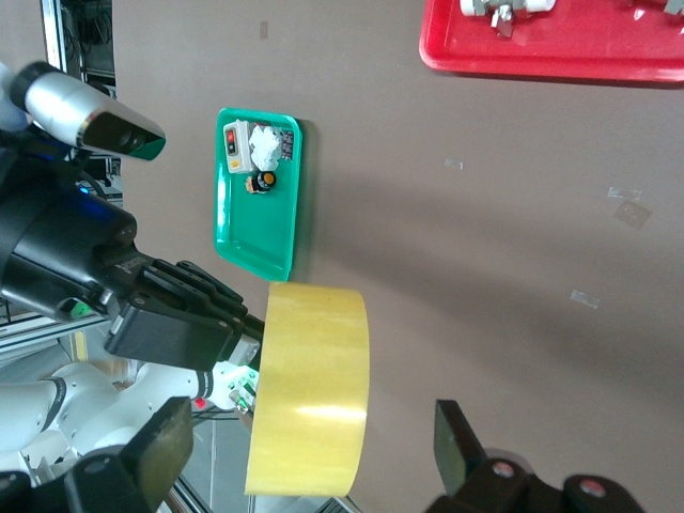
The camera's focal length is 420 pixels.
Distance from camera to point x=188, y=181 minus distance to point x=528, y=205: what is it? -> 549 mm.
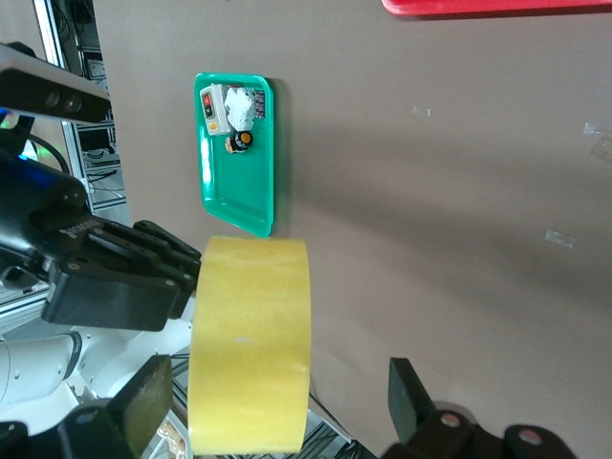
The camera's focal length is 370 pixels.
Distance from camera to point x=243, y=53 minus distance to point x=290, y=398: what is it? -> 582 mm.
